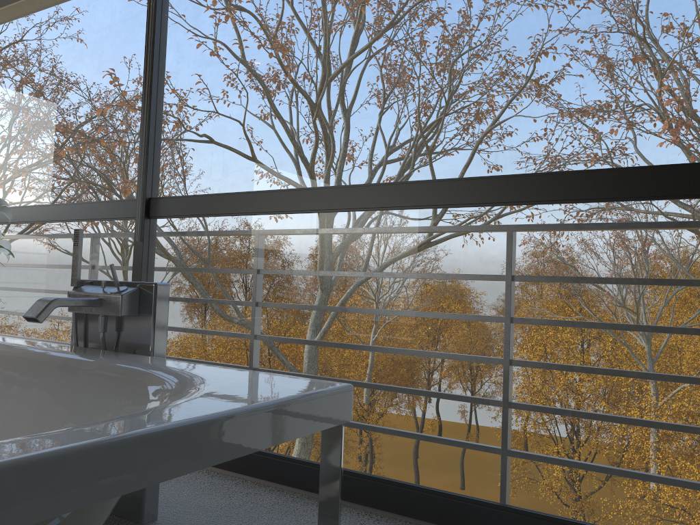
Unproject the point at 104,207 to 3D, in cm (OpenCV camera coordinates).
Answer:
(-114, -23, 282)

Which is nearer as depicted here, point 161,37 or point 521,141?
point 521,141

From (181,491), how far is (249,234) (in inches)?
138

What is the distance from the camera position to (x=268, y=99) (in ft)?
41.0

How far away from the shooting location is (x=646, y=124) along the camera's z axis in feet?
11.0

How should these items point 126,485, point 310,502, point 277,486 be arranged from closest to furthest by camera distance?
1. point 126,485
2. point 310,502
3. point 277,486

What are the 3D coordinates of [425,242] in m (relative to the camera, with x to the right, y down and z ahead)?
(1.62, -0.30, 12.98)

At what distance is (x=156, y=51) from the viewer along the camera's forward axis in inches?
106

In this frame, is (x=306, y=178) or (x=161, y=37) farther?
(x=161, y=37)

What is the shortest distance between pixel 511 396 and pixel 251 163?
265 cm

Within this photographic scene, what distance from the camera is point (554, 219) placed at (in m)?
3.37

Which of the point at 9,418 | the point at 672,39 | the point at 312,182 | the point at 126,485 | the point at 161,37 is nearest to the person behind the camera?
the point at 126,485

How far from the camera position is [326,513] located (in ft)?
4.56

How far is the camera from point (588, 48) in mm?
3516

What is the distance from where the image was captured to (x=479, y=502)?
1.81m

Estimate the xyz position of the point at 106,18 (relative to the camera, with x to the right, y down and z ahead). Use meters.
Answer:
(-1.96, -1.91, 4.88)

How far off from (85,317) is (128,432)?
1239 mm

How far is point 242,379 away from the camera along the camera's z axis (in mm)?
1392

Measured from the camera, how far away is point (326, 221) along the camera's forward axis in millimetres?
14706

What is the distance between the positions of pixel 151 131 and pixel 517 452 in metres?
3.52

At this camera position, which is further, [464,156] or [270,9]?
[270,9]

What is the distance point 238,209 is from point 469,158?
36.5ft

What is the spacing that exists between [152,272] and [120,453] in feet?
16.3
